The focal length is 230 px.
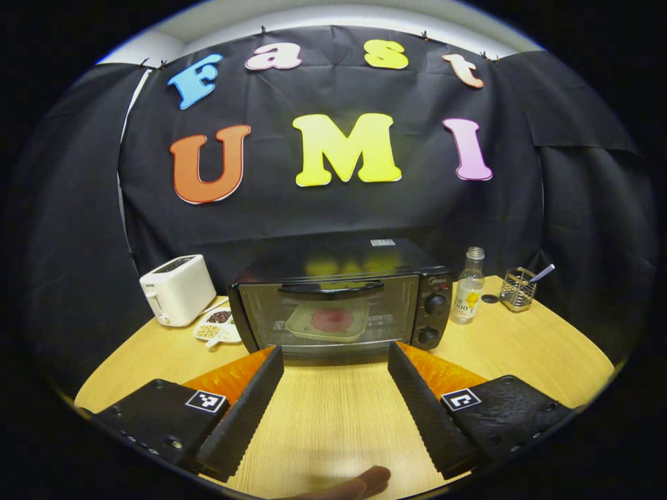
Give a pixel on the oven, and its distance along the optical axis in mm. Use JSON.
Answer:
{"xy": [340, 305], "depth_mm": 304}

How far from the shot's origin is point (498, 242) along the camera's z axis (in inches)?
25.69

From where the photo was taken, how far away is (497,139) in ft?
1.812

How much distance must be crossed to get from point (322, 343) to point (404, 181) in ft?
1.883

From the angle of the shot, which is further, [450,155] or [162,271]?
[450,155]

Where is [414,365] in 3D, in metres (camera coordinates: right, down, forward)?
(0.046, 0.075, 0.105)

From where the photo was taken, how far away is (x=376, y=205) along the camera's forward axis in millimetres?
657

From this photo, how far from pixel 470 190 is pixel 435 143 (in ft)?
0.705

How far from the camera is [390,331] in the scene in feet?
1.018

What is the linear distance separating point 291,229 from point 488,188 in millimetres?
696

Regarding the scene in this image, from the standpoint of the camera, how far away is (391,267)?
30.7cm

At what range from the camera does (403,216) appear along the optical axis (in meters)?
0.664

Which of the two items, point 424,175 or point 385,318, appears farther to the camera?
point 424,175

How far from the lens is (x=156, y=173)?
1.809 ft

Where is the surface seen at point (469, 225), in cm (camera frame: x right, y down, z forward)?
(46.5, -9.9, 65.7)

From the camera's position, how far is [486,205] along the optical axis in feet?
2.074

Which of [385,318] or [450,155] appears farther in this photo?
[450,155]

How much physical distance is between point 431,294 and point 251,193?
1.917 ft
